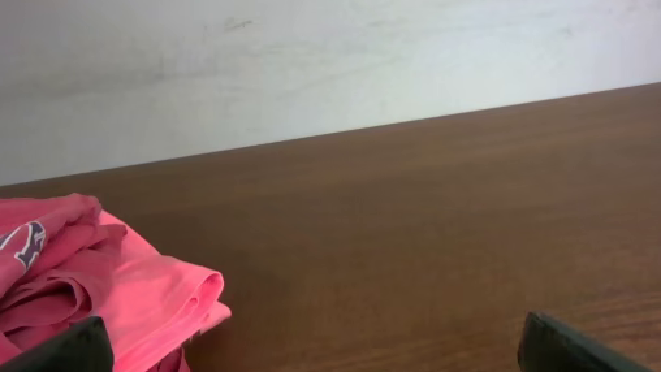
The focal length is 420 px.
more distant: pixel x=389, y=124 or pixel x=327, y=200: pixel x=389, y=124
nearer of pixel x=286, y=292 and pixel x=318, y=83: pixel x=286, y=292
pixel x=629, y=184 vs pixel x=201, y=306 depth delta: 16.3 cm
